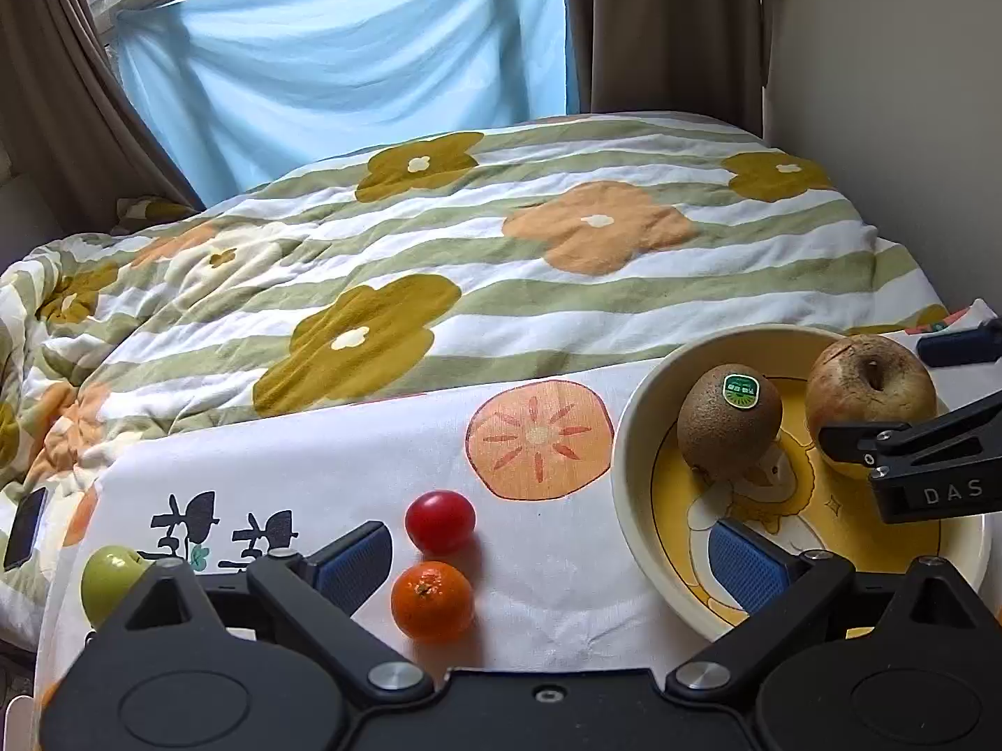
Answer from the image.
Tapping the wrinkled apple at pixel (870, 378) on its right edge sends it which way, away from the centre or toward the centre of the image?
a) toward the centre
b) away from the centre
a) toward the centre
Sorting the image centre and the wrinkled apple at pixel (870, 378) by x ascending, which comes first, the centre or the object?
a) the centre
b) the object
a) the centre
Would choosing the brown kiwi at pixel (730, 424) be an error if the request was for whichever of the brown kiwi at pixel (730, 424) and the red tomato at pixel (440, 521) is further right in the image?
a) yes
b) no
b) no
Which way do you tap the red tomato at pixel (440, 521), right or left in this view, to close the gap between it and the brown kiwi at pixel (730, 424)?
a) left
b) right
b) right
